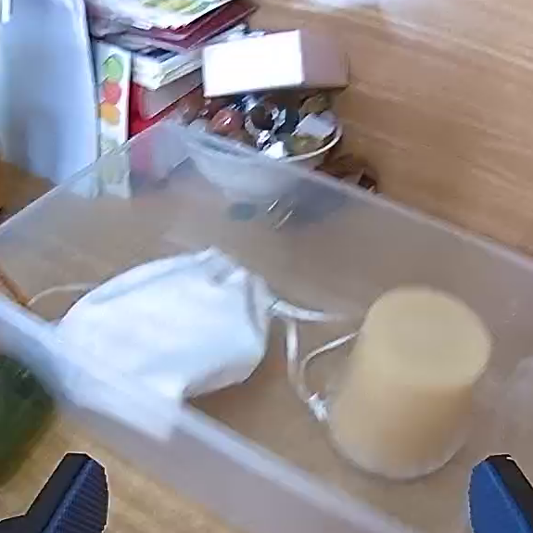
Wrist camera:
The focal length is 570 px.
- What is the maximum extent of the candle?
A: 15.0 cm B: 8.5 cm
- B
